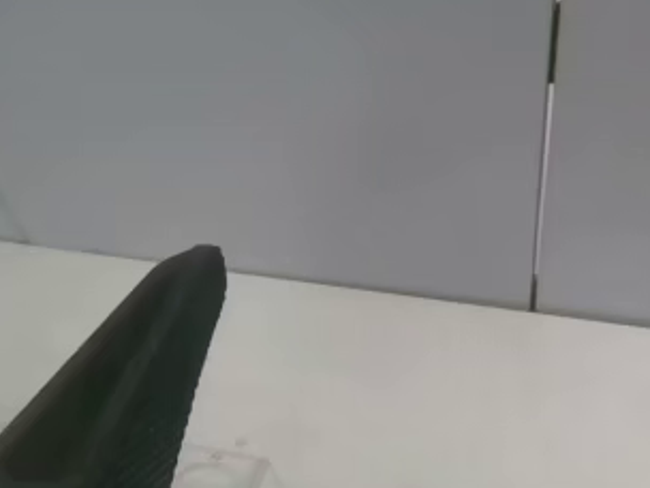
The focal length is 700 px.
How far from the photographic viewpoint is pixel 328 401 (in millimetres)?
427

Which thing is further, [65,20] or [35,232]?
[35,232]

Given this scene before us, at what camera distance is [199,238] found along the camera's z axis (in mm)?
518

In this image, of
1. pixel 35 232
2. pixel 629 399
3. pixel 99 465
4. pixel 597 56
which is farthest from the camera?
pixel 35 232

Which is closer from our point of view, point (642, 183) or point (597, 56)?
point (597, 56)

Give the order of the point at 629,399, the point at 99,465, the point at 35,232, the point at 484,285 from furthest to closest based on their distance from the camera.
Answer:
the point at 35,232
the point at 484,285
the point at 629,399
the point at 99,465

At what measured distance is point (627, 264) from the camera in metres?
0.400

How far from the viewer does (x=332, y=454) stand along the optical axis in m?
0.397

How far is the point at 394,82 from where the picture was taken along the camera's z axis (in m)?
0.376

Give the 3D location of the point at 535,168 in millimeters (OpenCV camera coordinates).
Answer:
(117, -42, 380)

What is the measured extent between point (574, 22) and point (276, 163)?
198mm

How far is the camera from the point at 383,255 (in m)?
0.466

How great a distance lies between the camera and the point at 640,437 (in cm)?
36.7

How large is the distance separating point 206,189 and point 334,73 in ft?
0.455

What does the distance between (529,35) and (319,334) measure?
0.766ft

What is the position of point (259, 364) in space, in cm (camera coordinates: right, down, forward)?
(-4.1, 7.9, 45.8)

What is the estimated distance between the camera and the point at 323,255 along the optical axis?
19.14 inches

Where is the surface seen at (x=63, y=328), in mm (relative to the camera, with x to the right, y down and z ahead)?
(-184, 61, 518)

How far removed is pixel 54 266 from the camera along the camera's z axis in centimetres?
56.9

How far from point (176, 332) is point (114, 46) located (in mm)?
358

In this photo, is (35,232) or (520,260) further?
(35,232)

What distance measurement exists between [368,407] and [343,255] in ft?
0.365

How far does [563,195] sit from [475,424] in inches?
5.59
